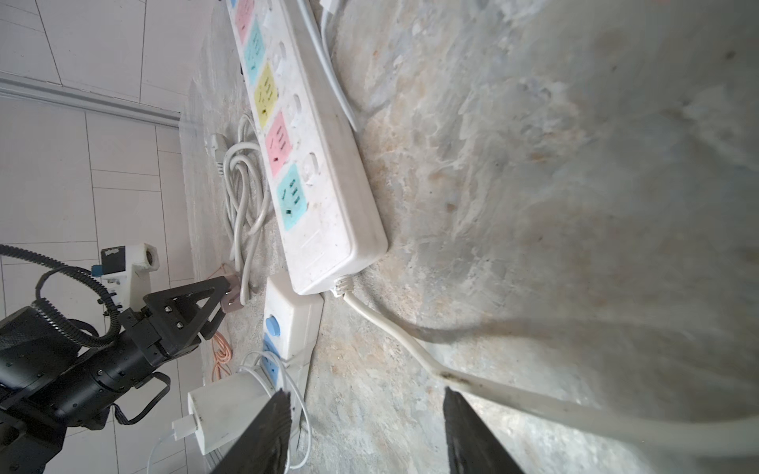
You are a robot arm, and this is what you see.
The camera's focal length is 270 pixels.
Looking through the gripper camera, what's the vertical distance between the gripper's aim line and the plug at (217,147), in inches? Tell me briefly.
2.0 inches up in the wrist view.
Looking through the gripper camera, what's the vertical distance between the gripper's aim line and the white adapter at (325,208), in inches? Tell me briefly.
1.6 inches up in the wrist view.
If the gripper were to line up with the plug at (217,147), would it shift left or right? Answer in a sentence.
I'm going with left.
Do I correct left or right to get aligned with the white adapter at (325,208)? Answer in a sentence.
The answer is left.
Is the plug at (217,147) still farther away than 30 inches along the line the tool tip is pointing? Write 1 for yes and 0 for no.
0
Could you estimate how far the white adapter at (325,208) is from the camera, in inches? Answer in a sentence.
That's 6.2 inches.
